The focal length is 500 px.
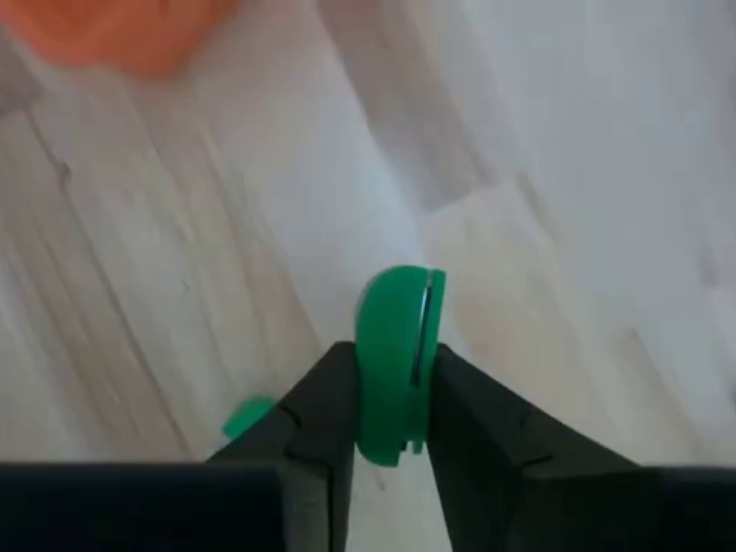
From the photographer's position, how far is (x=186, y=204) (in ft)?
0.520

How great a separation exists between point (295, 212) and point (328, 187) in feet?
0.044

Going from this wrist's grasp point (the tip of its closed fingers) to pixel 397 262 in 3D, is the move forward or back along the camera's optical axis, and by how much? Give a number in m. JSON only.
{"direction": "forward", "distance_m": 0.054}

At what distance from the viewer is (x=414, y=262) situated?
0.539 ft

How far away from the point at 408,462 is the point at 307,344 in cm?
5.2

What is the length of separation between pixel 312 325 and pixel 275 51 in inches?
3.53

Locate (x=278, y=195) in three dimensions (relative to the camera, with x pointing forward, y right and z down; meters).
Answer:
(0.160, -0.029, -0.026)

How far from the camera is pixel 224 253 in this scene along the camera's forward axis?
0.160 meters

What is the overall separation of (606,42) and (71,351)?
20.3 centimetres

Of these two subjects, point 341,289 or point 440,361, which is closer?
point 440,361

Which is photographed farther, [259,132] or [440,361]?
[259,132]

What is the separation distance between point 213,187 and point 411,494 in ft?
0.394

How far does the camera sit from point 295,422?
2.71 inches

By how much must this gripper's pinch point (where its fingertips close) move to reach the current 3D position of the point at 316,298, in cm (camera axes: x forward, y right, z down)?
(5.3, -2.2, -1.2)

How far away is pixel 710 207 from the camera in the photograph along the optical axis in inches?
6.74

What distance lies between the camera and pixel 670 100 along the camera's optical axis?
169mm

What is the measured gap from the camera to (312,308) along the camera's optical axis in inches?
6.38

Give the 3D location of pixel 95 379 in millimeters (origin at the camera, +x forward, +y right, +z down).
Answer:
(157, -89, 34)

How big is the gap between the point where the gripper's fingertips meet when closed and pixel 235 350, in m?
0.070

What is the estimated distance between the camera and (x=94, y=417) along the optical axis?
158mm

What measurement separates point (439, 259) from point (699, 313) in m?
0.090

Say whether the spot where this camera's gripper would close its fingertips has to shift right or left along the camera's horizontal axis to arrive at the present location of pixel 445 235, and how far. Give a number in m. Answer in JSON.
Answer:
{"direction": "right", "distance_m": 0.020}

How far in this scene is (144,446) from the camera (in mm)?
159

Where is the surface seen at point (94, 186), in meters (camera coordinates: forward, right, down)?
(0.156, -0.089, -0.029)

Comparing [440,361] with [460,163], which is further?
[460,163]
